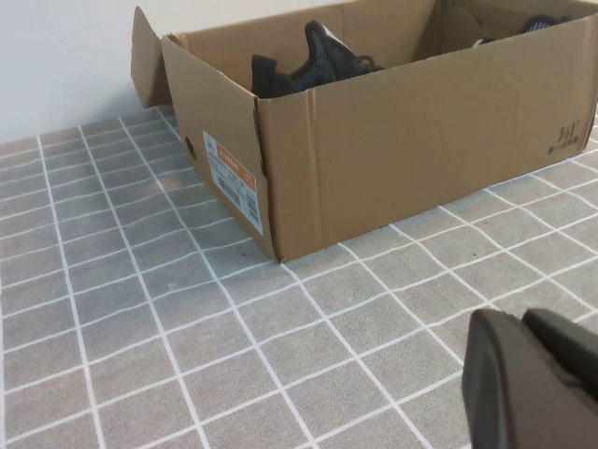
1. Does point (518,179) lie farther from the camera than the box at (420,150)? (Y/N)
Y
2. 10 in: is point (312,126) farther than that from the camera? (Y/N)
Y
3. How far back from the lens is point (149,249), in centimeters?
45.4 cm
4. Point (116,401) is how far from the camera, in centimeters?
32.2 cm
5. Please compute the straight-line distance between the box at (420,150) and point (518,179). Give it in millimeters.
120 mm
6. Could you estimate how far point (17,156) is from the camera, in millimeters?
640 mm
